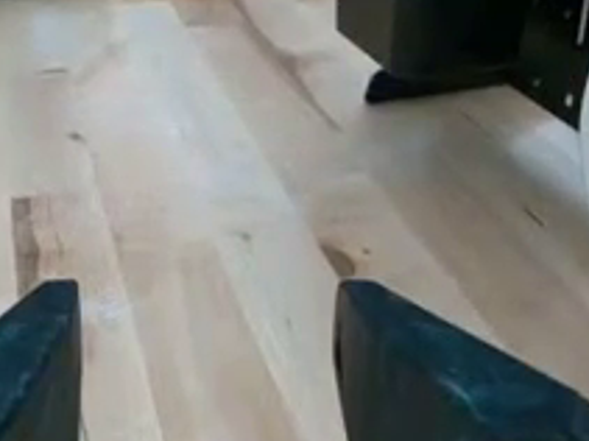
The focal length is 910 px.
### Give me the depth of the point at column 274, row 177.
451 millimeters

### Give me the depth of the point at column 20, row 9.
645 millimeters

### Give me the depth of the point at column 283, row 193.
439 millimeters

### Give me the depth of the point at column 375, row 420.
98 millimeters

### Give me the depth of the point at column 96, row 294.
366 millimeters

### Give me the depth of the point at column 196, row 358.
338 millimeters

